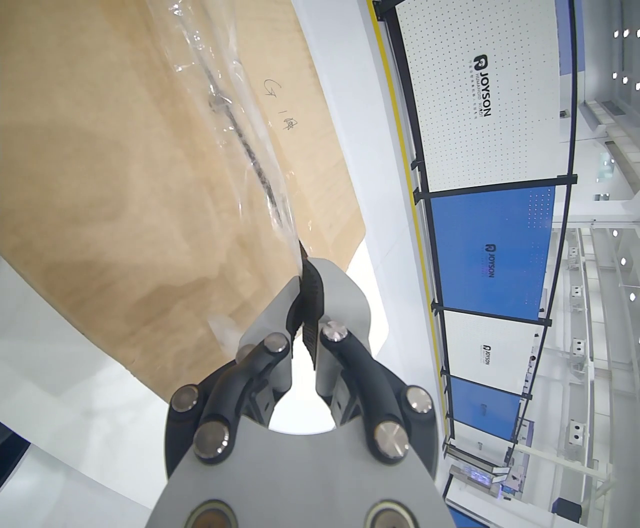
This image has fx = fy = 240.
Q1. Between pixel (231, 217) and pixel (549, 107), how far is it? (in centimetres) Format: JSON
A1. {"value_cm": 232.1}

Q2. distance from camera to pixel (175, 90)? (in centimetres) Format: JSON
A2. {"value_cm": 11.6}

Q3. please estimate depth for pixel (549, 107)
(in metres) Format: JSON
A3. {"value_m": 1.420}

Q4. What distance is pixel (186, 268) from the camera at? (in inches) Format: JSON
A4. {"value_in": 5.4}

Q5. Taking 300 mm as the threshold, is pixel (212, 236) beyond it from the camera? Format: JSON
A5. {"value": false}

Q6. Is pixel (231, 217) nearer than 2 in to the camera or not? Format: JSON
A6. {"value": false}

